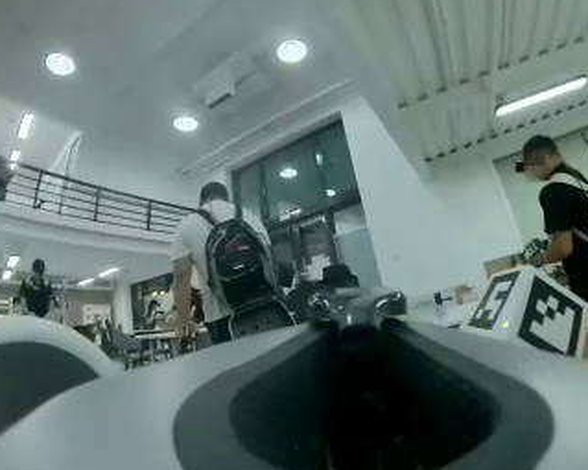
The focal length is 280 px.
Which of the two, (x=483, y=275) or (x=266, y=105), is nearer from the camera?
(x=483, y=275)

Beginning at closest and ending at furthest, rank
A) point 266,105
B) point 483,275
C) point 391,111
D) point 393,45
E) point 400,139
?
point 393,45 < point 391,111 < point 400,139 < point 483,275 < point 266,105

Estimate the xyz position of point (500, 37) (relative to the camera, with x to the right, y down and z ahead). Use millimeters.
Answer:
(1837, -1788, 1683)

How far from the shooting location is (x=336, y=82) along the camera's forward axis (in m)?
5.240

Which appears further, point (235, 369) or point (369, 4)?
point (369, 4)

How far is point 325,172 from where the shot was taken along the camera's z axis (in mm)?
5815

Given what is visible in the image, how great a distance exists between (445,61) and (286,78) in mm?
3872

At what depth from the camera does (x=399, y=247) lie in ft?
15.196

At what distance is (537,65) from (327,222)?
454.3 centimetres

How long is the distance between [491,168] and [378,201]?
2102 mm

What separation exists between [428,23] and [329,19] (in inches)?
36.87

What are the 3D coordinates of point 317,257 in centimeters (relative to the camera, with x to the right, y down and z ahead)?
(47.9, 46.1, 575.9)

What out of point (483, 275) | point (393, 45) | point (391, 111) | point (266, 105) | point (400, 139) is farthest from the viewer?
point (266, 105)

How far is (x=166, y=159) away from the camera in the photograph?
678.9 centimetres

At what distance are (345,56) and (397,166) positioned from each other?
336.1cm

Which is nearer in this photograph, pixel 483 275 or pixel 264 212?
pixel 483 275

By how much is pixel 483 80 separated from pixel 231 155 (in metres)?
5.747

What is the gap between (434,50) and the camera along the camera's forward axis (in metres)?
1.916

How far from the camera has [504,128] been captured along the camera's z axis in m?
3.465

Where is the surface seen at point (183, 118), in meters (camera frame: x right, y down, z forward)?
(-2.433, -2.376, 5.576)

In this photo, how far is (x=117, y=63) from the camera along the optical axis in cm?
433.1

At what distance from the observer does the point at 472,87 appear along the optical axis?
2329mm

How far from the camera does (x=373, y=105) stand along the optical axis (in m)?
2.355
